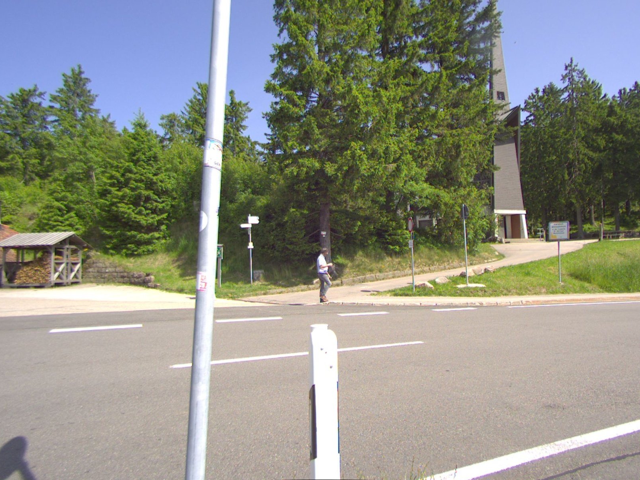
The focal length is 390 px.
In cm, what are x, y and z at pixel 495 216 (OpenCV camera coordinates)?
(1704, -219, 3801)

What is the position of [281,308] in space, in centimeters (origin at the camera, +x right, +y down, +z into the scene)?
(-104, 174, 1048)

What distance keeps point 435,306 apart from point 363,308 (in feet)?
6.93

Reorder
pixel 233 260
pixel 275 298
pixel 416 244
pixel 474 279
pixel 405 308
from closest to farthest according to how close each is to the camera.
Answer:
pixel 405 308 < pixel 275 298 < pixel 474 279 < pixel 233 260 < pixel 416 244

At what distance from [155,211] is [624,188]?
2066 inches

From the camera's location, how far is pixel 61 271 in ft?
71.4

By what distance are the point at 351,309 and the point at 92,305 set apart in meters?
7.87

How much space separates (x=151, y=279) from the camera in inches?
813

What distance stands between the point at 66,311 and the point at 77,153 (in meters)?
20.7

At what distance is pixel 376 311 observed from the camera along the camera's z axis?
989 centimetres

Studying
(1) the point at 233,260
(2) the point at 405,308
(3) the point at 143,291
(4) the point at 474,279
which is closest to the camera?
(2) the point at 405,308

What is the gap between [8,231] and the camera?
25.8 metres

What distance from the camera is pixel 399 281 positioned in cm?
1738

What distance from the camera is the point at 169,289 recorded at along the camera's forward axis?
18360 millimetres

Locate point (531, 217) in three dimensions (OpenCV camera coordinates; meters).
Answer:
(34.84, -3.49, 64.06)

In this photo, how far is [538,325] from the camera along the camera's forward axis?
7.97 meters

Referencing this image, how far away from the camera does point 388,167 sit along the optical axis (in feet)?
57.0

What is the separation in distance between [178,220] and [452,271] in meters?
16.9

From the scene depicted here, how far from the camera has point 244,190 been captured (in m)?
28.2

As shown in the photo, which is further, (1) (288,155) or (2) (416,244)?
(2) (416,244)

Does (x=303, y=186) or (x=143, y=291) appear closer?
(x=143, y=291)

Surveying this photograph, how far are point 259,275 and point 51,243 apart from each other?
11521 millimetres
